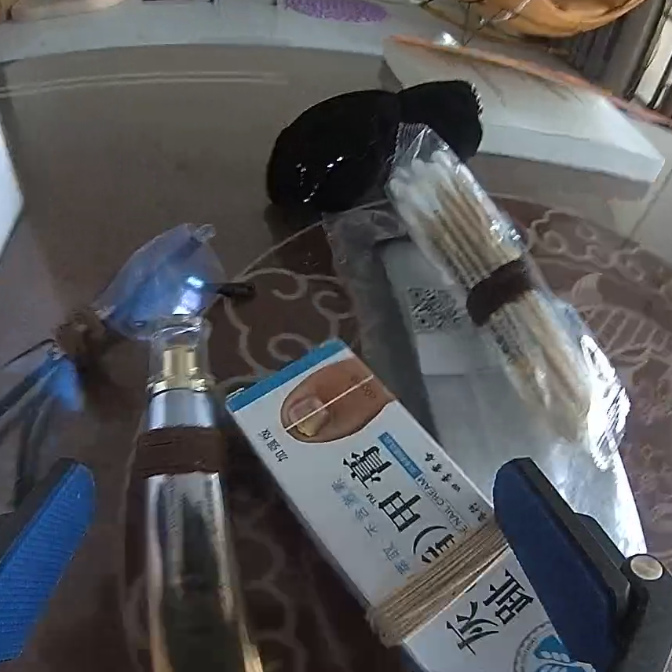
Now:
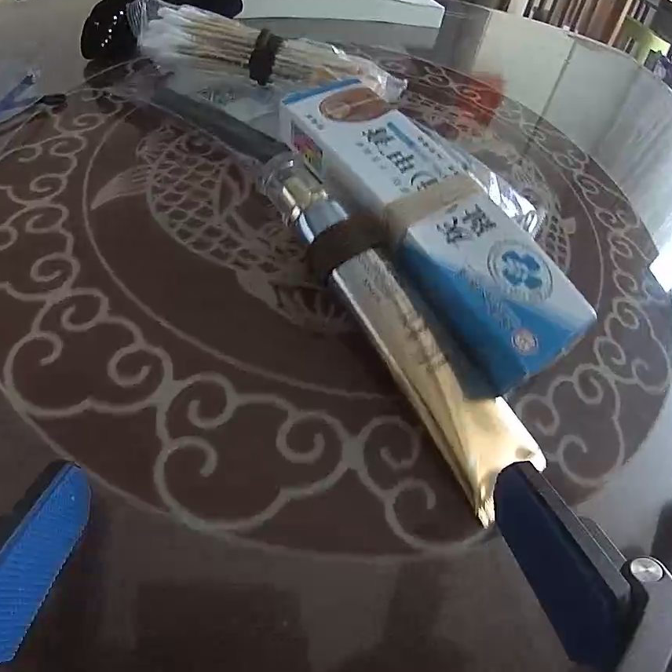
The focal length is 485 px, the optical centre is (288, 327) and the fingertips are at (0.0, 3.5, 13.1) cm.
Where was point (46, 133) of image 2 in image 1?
[231, 366]
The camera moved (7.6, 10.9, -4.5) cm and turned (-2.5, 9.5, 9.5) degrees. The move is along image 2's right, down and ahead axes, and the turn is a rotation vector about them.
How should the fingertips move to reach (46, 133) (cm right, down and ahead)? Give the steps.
In image 1: (231, 366)
Lens distortion: too large to triangulate
Estimated depth ≈ 20.7 cm
Right of the camera ≈ -12.1 cm
Down from the camera ≈ -9.7 cm
From the fingertips = (right, down, depth) - fingertips = (-12.1, -9.7, 20.7) - (0.0, 3.5, 13.1) = (-12.1, -13.2, 7.6) cm
Between the fingers? no
